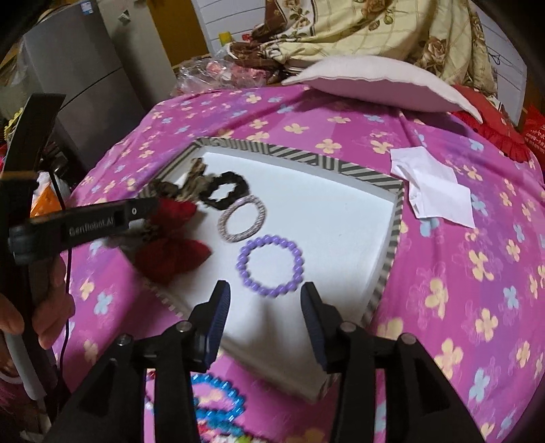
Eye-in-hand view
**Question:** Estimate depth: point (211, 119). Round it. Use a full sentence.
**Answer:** Point (211, 119) appears at a camera distance of 46 cm.

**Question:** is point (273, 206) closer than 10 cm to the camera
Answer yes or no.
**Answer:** No

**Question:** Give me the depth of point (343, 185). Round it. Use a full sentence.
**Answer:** Relative to the camera, point (343, 185) sits at a depth of 24 cm.

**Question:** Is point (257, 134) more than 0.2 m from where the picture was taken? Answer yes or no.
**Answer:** Yes

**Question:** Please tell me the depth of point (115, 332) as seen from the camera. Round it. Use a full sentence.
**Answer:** The distance between the lens and point (115, 332) is 19 cm.

